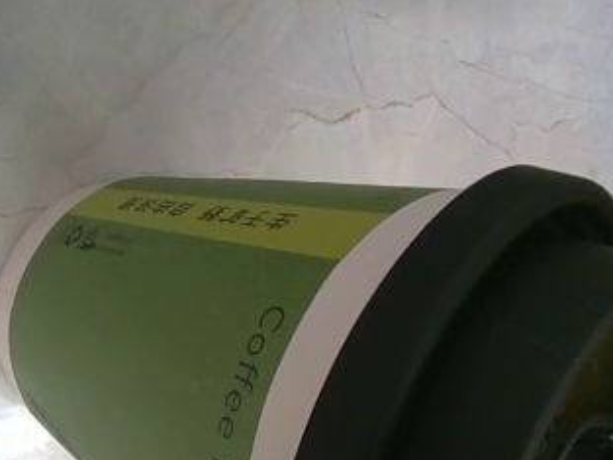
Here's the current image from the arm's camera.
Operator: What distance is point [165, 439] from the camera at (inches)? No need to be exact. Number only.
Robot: 4
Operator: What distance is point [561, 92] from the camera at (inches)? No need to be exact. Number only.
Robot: 13
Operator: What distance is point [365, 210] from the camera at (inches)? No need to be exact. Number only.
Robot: 4
